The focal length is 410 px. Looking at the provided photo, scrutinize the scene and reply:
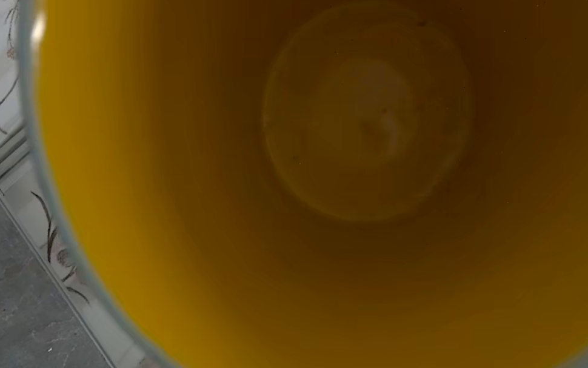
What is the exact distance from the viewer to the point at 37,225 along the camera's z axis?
70.1cm

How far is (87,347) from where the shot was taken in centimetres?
56.0

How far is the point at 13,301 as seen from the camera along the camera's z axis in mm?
491

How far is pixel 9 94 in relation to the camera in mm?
639

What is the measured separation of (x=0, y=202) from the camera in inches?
24.37
